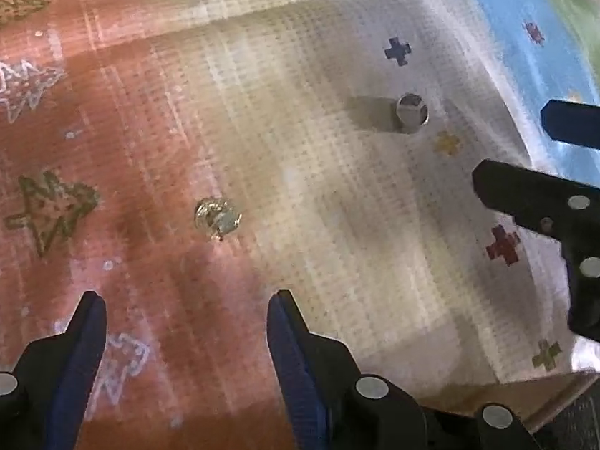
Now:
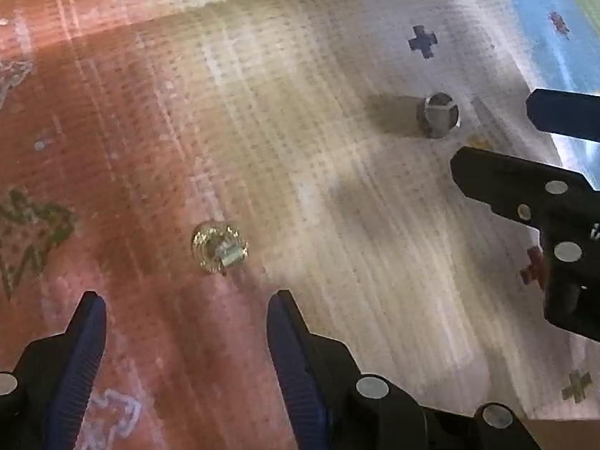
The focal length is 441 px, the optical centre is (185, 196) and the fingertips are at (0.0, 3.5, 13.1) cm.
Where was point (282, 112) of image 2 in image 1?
[273, 111]
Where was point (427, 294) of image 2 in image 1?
[399, 266]
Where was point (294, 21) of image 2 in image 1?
[285, 35]
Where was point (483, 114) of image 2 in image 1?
[453, 112]
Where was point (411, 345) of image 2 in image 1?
[385, 309]
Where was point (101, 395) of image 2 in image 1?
[116, 339]
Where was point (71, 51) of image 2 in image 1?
[96, 59]
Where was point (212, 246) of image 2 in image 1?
[211, 217]
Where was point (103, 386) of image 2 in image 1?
[118, 331]
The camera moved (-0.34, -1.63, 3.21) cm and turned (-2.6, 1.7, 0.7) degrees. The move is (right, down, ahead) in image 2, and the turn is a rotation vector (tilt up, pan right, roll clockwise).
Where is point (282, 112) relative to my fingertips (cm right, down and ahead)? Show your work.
Same point in image 1: (273, 111)
Lens distortion: small
Without the rotation = (273, 111) rotated by (2.6, -1.7, -0.7) degrees = (259, 90)
Shift in x = 259 - 282 = -23 px
Pixels from centre = 259 - 185 = 74 px
Depth = (focal length * move right - pixels from centre * move ahead) / shift = (441 * (-0.34) - 74 * 3.21) / (-23) = (-149.94 - 237.54) / (-23) = -387.48 / (-23) = 16.8 cm
Right of the camera = (x - centre x) * depth / focal length = (282 - 185) * 16.8 / 441 = 3.7 cm
Down from the camera = (y - centre y) * depth / focal length = (112 - 196) * 16.8 / 441 = -3.2 cm
From the fingertips = (right, down, depth) - fingertips = (3.7, -3.2, 16.8) - (0.0, 3.5, 13.1) = (3.7, -6.7, 3.7) cm
Would the fingertips close on that exact spot? no
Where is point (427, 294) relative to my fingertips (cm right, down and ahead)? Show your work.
Same point in image 1: (399, 266)
Lens distortion: too large to triangulate
Depth by eye ~ 14.5 cm
Right of the camera ~ 9.1 cm
Down from the camera ~ 3.7 cm
From the fingertips = (right, down, depth) - fingertips = (9.1, 3.7, 14.5) - (0.0, 3.5, 13.1) = (9.1, 0.2, 1.4) cm
Would the fingertips close on that exact spot? no
